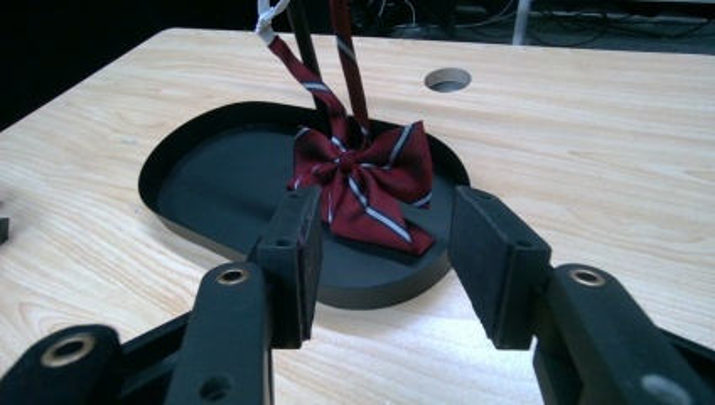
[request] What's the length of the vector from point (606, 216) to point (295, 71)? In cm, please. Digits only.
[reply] 24.2
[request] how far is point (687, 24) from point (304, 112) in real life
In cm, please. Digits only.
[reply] 194.6
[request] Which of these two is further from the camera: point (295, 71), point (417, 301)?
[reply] point (295, 71)
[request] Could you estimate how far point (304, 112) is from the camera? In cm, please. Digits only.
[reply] 34.8
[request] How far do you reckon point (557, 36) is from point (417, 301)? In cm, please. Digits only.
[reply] 182.5
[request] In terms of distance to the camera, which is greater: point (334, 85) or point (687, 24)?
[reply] point (687, 24)
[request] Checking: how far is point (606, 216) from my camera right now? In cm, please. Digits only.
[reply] 25.1
